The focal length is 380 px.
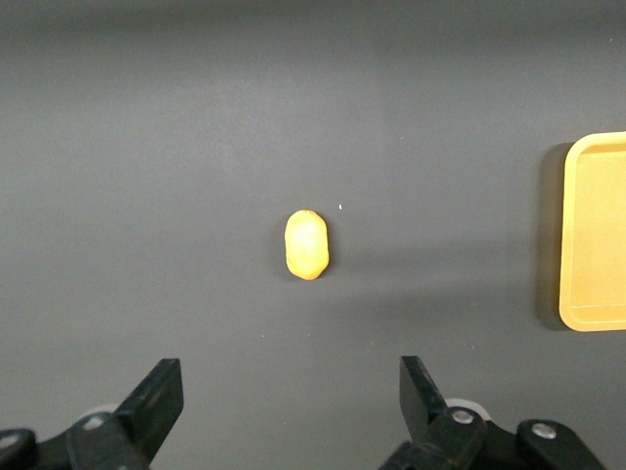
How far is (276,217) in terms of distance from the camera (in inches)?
20.84

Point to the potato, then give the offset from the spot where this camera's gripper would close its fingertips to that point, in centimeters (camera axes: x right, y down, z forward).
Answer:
(307, 245), offset (0.0, -5.5, 31.2)

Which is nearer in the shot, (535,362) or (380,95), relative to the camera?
(380,95)

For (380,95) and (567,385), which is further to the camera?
(567,385)

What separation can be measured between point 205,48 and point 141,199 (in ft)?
0.726

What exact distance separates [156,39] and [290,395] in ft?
1.746

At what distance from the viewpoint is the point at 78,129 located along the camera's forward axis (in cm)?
51.5

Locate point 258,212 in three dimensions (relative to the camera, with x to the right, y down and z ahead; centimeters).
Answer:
(-8.0, -3.6, 52.8)

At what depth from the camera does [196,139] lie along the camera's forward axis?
1.685ft

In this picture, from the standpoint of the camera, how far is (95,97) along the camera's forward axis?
508 millimetres

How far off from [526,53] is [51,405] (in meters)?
0.853

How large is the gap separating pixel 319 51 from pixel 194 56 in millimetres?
165

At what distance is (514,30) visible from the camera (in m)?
0.481

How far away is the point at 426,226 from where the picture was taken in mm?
525

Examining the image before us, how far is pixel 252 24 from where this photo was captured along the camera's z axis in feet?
1.602

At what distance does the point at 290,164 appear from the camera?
0.517 meters

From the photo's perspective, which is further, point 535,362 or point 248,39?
point 535,362

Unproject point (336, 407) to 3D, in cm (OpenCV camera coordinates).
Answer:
(3.2, 25.6, 57.4)
